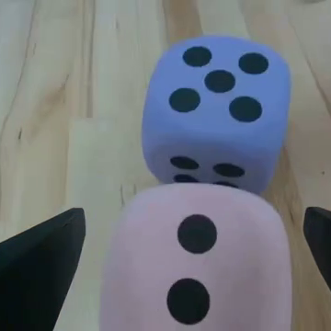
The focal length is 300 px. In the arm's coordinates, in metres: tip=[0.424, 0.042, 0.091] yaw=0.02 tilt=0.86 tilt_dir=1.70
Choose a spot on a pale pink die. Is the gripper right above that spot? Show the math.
Pale pink die: at (188, 257)
Where the gripper would land: (201, 237)
Offset right in the picture ≈ -0.006 m
Offset up in the picture ≈ -0.009 m
Picture right, in the arm's axes = (cos(yaw), sin(yaw)) = (cos(0.02), sin(0.02)) = (1.000, 0.020)
Picture up, in the arm's axes = (-sin(yaw), cos(yaw)) = (-0.020, 1.000)
Move = offset right × picture right + offset up × picture up = -0.006 × (1.000, 0.020) + (-0.009) × (-0.020, 1.000) = (-0.006, -0.009) m
New position = tip + move = (0.424, 0.042) + (-0.006, -0.009) = (0.418, 0.033) m
Distance to move = √((-0.006)² + (-0.009)²) = 0.011 m
Lined up (within 0.02 m)? 0.011 < 0.02, so yes
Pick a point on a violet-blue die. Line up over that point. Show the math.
Violet-blue die: at (216, 101)
Where the gripper would land: (201, 237)
Offset right in the picture ≈ 0.010 m
Offset up in the picture ≈ 0.074 m
Picture right, in the arm's axes = (cos(yaw), sin(yaw)) = (cos(0.02), sin(0.02)) = (1.000, 0.020)
Picture up, in the arm's axes = (-sin(yaw), cos(yaw)) = (-0.020, 1.000)
Move = offset right × picture right + offset up × picture up = 0.010 × (1.000, 0.020) + 0.074 × (-0.020, 1.000) = (0.009, 0.074) m
New position = tip + move = (0.424, 0.042) + (0.009, 0.074) = (0.433, 0.116) m
Distance to move = √(0.009² + 0.074²) = 0.075 m
Already lined up (within 0.02 m)? 0.075 ≥ 0.02, so no
